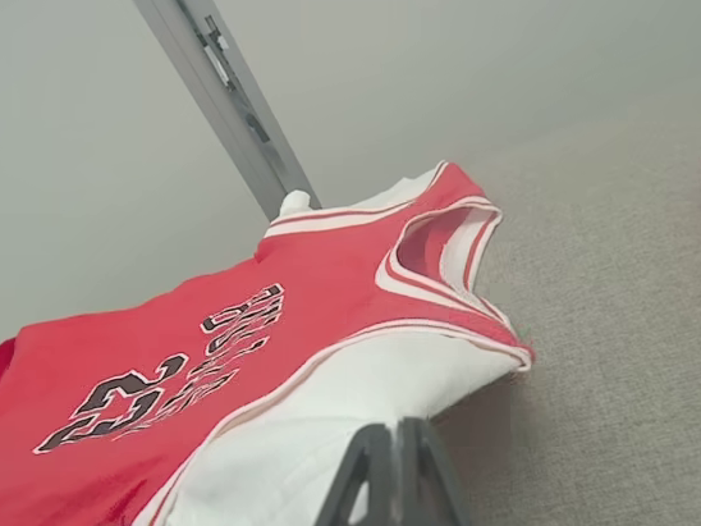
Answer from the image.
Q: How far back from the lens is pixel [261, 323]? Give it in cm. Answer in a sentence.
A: The distance from the camera to pixel [261, 323] is 37.8 cm.
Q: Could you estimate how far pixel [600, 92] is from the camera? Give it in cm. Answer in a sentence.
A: The distance between the lens and pixel [600, 92] is 73.9 cm.
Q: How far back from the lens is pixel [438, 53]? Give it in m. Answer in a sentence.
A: The distance between the lens and pixel [438, 53] is 0.741 m.
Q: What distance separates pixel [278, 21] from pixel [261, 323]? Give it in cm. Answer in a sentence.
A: The segment joining pixel [278, 21] and pixel [261, 323] has a length of 47.1 cm.
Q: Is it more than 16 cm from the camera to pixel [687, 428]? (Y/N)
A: Y
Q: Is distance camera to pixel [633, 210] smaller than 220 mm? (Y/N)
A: N
